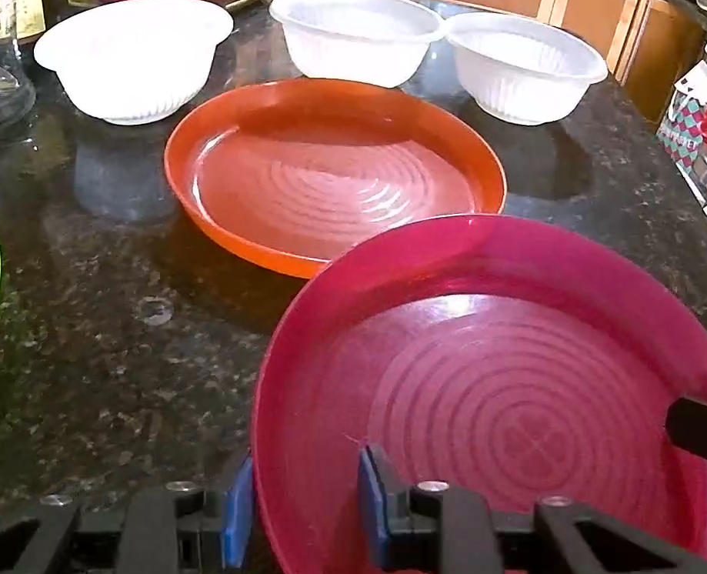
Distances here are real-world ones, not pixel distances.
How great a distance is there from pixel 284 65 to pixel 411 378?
0.340m

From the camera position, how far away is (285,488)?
0.517 ft

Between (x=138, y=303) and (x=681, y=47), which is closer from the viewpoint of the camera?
(x=138, y=303)

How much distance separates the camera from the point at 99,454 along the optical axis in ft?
0.635

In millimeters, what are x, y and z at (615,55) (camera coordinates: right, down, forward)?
(1309, -1162, 2484)

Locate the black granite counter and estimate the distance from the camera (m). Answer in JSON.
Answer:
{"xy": [124, 358], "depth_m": 0.227}

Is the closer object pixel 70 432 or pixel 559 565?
pixel 559 565

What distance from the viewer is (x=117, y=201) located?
0.299 metres

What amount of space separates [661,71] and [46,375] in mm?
3067

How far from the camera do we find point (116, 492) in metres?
0.184

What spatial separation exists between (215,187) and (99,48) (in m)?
0.172

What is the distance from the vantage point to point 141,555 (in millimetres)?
71

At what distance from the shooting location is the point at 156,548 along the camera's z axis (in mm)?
74

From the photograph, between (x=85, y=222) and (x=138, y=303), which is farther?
(x=85, y=222)

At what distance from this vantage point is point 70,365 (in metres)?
0.220

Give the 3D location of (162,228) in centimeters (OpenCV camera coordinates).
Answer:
(-9.9, -3.1, 28.8)

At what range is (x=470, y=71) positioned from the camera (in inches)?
15.49

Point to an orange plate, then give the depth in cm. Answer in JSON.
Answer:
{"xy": [339, 181], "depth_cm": 33.1}

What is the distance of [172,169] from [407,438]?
7.75 inches

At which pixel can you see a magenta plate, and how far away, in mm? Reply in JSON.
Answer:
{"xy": [501, 396], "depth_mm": 196}
